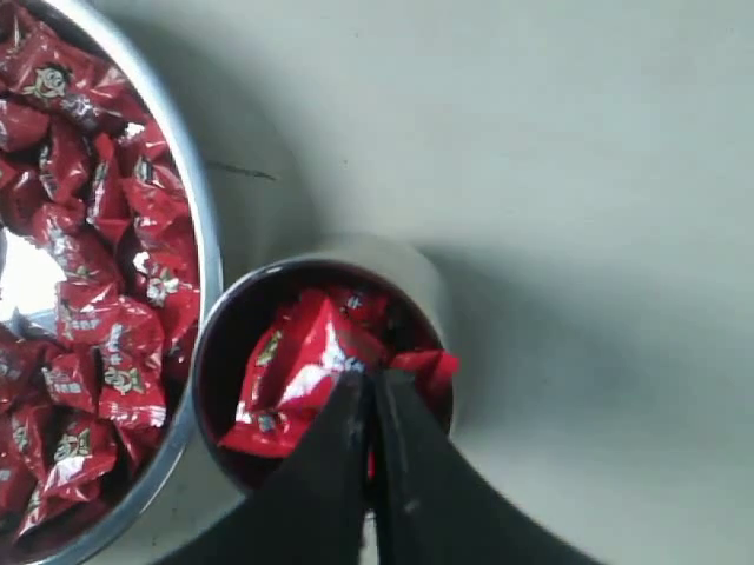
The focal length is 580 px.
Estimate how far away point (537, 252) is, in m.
0.21
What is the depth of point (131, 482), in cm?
20.9
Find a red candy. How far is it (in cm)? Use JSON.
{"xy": [85, 456], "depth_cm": 21.4}
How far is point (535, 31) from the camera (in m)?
0.20
